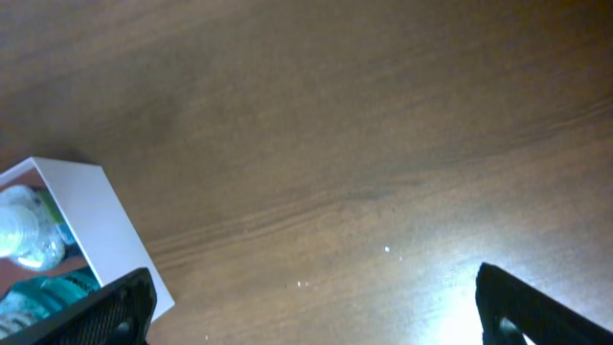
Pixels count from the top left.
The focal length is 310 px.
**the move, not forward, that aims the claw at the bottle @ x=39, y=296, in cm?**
left: 21.1, then down: 12.1

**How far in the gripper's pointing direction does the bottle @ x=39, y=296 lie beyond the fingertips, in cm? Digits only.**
10.8

